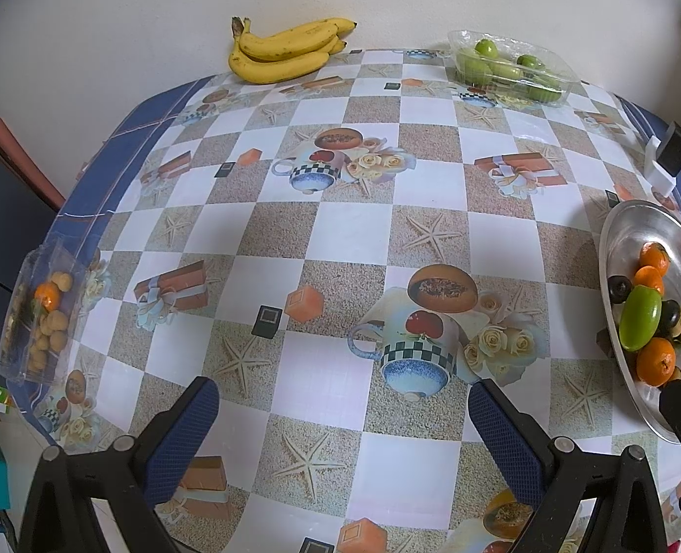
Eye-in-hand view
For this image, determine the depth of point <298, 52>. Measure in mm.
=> Relative to the camera, point <298, 52> sits at a depth of 376 millimetres.
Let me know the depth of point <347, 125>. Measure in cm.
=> Seen from the camera, point <347, 125> lies at a depth of 32.0 centimetres.
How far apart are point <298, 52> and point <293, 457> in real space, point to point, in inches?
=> The distance separating point <298, 52> and point <293, 457> is roughly 20.3 inches.
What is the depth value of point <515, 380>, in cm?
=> Point <515, 380> appears at a camera distance of 17.6 centimetres.
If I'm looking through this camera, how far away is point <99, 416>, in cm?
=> From the lens, point <99, 416> is about 20.5 centimetres away.
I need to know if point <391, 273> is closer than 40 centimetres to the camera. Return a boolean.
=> true
